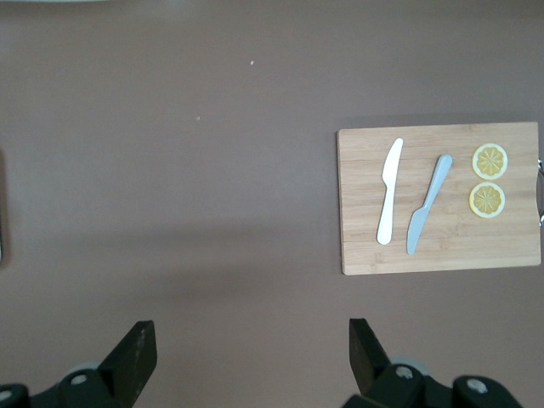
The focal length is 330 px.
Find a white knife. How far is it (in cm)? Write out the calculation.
Location: (393, 156)
Endpoints: (382, 244), (394, 142)
Span in pixels = sqrt((394 - 382)**2 + (244 - 142)**2) = 103 px
Physical span ~ 16.6 cm
Distance = focal length * physical span / span in pixels = 330 * 16.6 / 103 = 53.2 cm
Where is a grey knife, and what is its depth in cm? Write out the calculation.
Location: (444, 161)
Endpoints: (407, 248), (446, 154)
Span in pixels = sqrt((446 - 407)**2 + (248 - 154)**2) = 102 px
Physical span ~ 16.4 cm
Distance = focal length * physical span / span in pixels = 330 * 16.4 / 102 = 53.1 cm
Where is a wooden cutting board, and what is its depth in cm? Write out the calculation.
Location: (457, 240)
Endpoints: (437, 126), (443, 269)
Span in pixels = sqrt((443 - 437)**2 + (269 - 126)**2) = 143 px
Physical span ~ 23.5 cm
Distance = focal length * physical span / span in pixels = 330 * 23.5 / 143 = 54.2 cm
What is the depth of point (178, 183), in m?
0.544
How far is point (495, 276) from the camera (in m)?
0.553
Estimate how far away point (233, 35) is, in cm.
53.9
